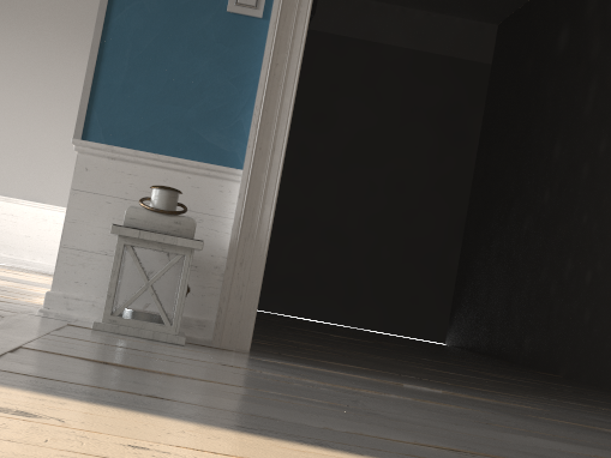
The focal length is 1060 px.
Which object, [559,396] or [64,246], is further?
[559,396]

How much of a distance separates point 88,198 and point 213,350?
0.70m

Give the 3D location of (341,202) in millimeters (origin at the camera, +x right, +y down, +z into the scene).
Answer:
(325, -248, 9725)

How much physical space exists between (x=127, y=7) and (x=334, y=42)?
633 cm

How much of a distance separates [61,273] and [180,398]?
1.77 metres

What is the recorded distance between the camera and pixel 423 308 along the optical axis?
977 centimetres

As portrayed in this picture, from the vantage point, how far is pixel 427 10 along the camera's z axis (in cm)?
985

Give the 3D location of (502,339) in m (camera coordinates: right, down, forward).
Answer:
(1.48, 0.83, 8.12)

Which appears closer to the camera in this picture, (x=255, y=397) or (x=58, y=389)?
(x=58, y=389)

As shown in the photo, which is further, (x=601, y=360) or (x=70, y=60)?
(x=70, y=60)

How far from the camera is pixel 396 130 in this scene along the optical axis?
9813mm

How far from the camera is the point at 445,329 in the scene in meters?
9.79

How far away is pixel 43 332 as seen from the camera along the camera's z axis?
273cm

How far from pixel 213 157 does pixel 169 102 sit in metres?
0.24

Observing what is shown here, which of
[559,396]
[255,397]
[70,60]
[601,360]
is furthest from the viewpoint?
[70,60]

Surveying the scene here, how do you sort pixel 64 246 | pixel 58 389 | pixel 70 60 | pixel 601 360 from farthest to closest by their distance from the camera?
pixel 70 60, pixel 601 360, pixel 64 246, pixel 58 389

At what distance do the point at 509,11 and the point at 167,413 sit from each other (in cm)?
837

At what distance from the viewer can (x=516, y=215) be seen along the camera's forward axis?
8.33 metres

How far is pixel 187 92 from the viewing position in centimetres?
360

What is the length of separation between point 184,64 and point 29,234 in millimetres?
6168

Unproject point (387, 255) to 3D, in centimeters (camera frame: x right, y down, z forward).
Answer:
(74, 24, 975)

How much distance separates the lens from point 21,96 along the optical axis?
943 cm

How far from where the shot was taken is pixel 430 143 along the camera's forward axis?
387 inches
